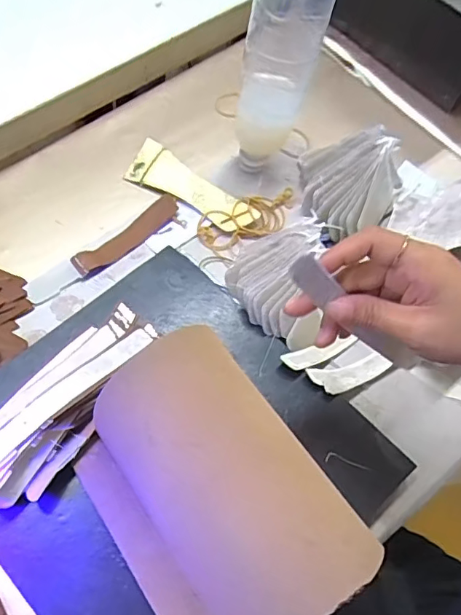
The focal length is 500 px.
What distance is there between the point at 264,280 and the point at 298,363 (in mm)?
82

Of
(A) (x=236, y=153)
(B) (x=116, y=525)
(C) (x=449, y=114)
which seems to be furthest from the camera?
(C) (x=449, y=114)

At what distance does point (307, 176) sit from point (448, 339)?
1.033 feet

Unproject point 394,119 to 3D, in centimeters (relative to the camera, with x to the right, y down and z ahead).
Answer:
(19.2, -21.9, 69.4)

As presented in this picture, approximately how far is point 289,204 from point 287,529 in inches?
15.47

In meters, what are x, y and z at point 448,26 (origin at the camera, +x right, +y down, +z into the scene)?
(0.229, -0.294, 0.646)

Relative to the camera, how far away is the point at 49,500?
366 mm

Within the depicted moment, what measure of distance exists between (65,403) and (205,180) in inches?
12.28

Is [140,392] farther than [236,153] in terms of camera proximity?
No

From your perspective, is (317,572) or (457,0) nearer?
(317,572)

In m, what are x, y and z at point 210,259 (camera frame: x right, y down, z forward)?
(-0.024, -0.045, 0.533)

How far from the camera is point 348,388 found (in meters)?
0.466

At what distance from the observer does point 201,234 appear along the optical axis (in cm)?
54.5

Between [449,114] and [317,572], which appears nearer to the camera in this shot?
[317,572]

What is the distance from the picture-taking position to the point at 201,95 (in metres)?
0.642

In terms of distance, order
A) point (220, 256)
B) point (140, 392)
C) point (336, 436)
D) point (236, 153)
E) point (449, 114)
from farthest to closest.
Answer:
point (449, 114) > point (236, 153) > point (220, 256) > point (336, 436) > point (140, 392)

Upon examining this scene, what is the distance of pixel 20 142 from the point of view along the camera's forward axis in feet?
1.886

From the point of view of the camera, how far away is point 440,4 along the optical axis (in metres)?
0.639

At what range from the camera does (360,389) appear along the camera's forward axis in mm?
478

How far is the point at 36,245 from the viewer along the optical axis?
1.684 ft

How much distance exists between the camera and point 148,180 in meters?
0.571

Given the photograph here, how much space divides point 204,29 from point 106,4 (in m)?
0.856

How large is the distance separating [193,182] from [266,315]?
18.9 cm
